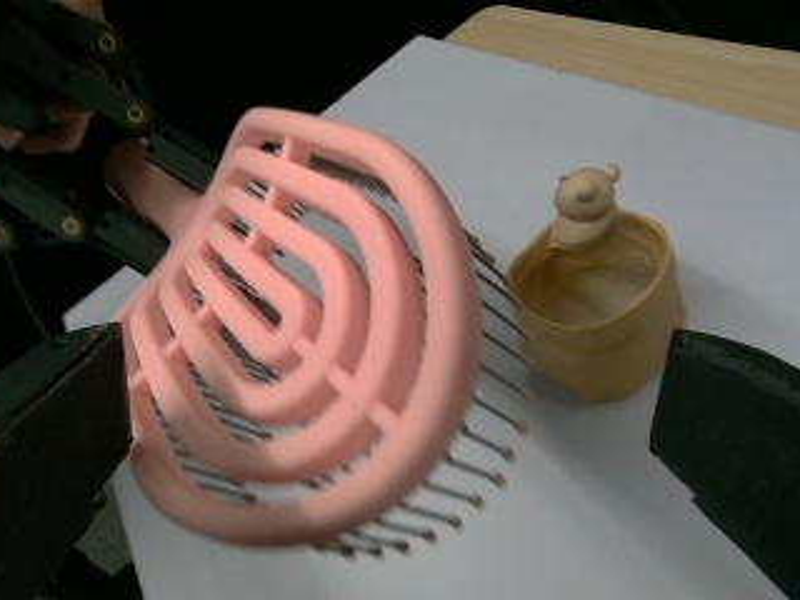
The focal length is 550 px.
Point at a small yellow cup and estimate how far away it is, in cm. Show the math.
Location: (596, 306)
Opposite edges: (573, 172), (618, 397)
Apparent size = √((618 − 573)² + (397 − 172)²) = 229 px
Real size ≈ 11.8 cm
Depth = focal length × real size ÷ apparent size = 550 × 11.8 ÷ 229 = 28.3 cm
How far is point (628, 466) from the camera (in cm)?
26.8
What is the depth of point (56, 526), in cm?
6.9
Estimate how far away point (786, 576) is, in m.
0.07
